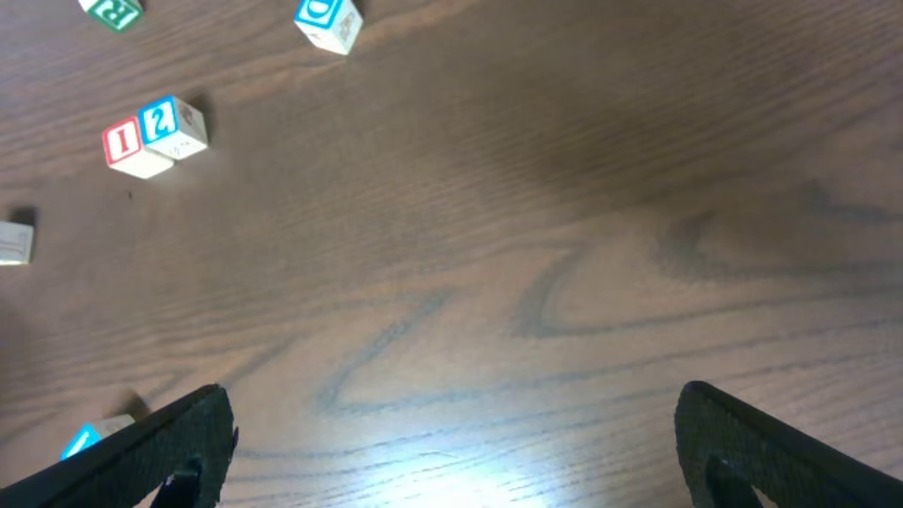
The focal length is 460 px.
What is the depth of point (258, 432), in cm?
29.9
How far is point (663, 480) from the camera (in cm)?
24.5
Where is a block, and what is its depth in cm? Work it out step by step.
Pixel: (325, 30)
Edge pixels: (299, 27), (360, 27)
Size in pixels = 360 − 299 = 61 px
True size ≈ 4.2 cm
Depth = focal length × true size / size in pixels = 460 × 4.2 / 61 = 31.7 cm
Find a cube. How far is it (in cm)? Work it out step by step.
Pixel: (174, 129)
Edge pixels: (167, 96), (178, 159)
Size in pixels = √((178 − 167)² + (159 − 96)²) = 64 px
True size ≈ 4.4 cm
Depth = focal length × true size / size in pixels = 460 × 4.4 / 64 = 31.6 cm
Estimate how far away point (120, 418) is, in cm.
31.5
